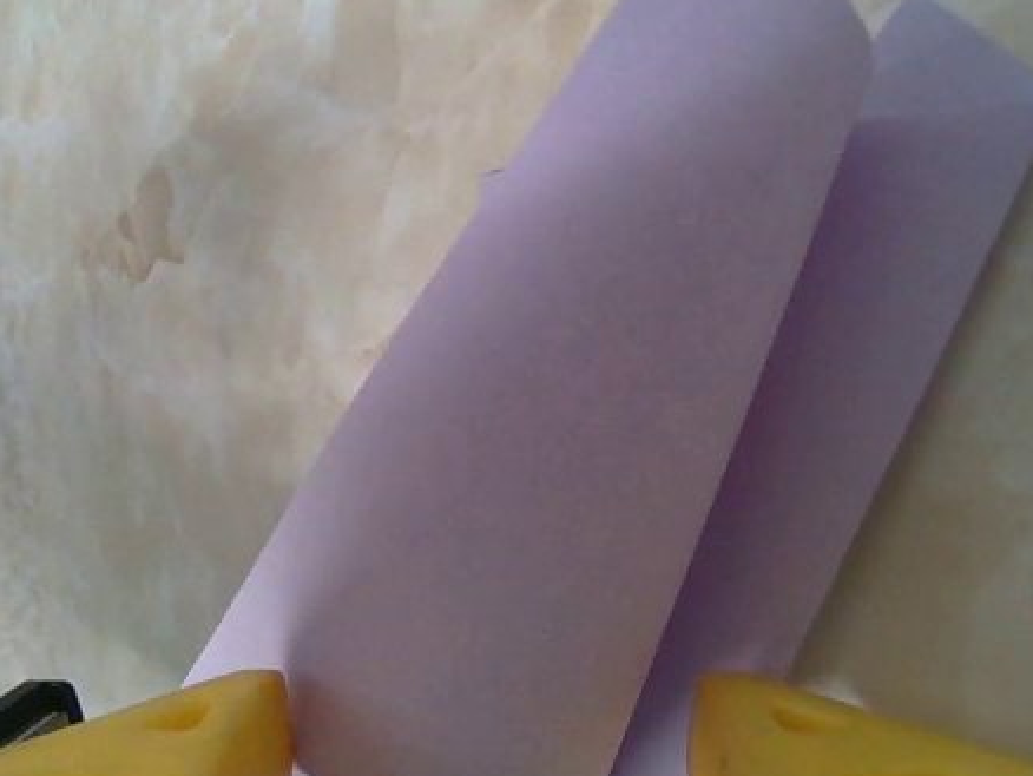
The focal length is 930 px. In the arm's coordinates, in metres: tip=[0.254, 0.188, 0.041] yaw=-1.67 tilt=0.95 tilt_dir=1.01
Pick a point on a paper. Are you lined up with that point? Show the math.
Paper: pixel (468, 581)
Going straight down, the gripper lands at: (492, 719)
Gap right in the image ≈ 0.003 m
Gap up in the image ≈ 0.015 m
Image right, in the arm's axes = (cos(yaw), sin(yaw)) = (cos(-1.67), sin(-1.67)) = (-0.099, -0.995)
Image up, in the arm's axes = (-sin(yaw), cos(yaw)) = (0.995, -0.099)
Move = gap right · image right + gap up · image up = 0.003 · (-0.099, -0.995) + 0.015 · (0.995, -0.099) = (0.015, -0.004) m
New position = tip + move = (0.254, 0.188) + (0.015, -0.004) = (0.269, 0.184) m
Length of the move = √(0.015² + (-0.004)²) = 0.016 m
Lined up (within 0.02 m)? 0.016 < 0.02, so yes
